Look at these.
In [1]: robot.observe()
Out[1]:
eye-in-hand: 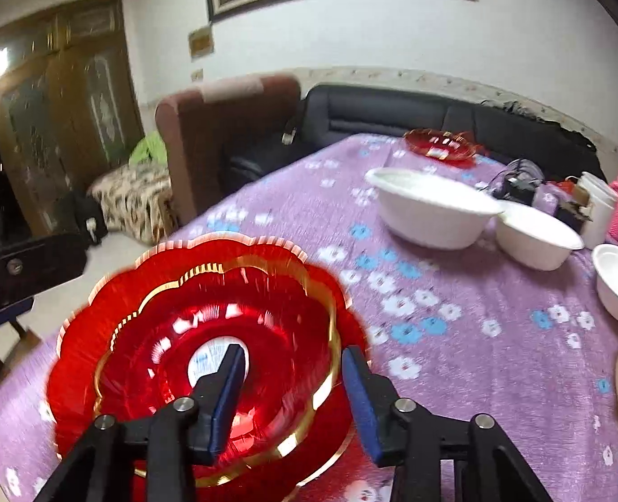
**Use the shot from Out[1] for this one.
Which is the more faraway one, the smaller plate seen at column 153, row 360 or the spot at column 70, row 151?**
the spot at column 70, row 151

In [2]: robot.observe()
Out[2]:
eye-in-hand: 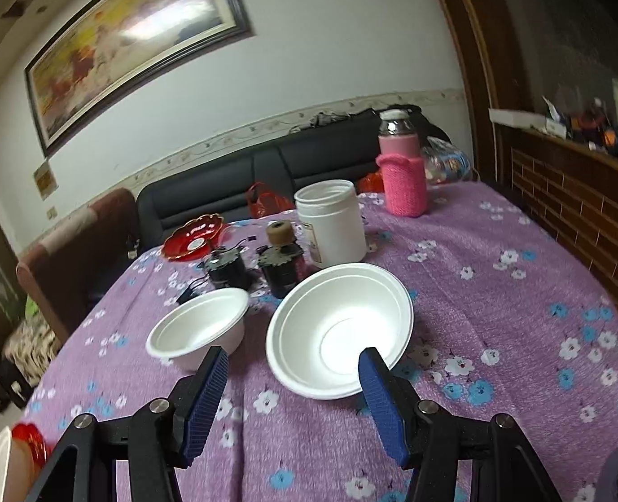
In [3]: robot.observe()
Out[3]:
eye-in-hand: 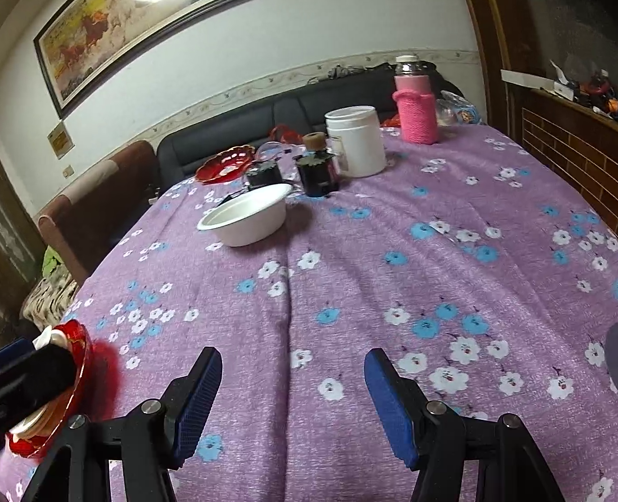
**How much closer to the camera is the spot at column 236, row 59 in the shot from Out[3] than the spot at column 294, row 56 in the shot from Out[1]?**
0.21 m

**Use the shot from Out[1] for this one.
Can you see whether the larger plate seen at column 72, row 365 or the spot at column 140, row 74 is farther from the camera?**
the spot at column 140, row 74

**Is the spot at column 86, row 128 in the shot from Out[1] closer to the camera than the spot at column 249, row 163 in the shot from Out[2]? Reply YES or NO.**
NO

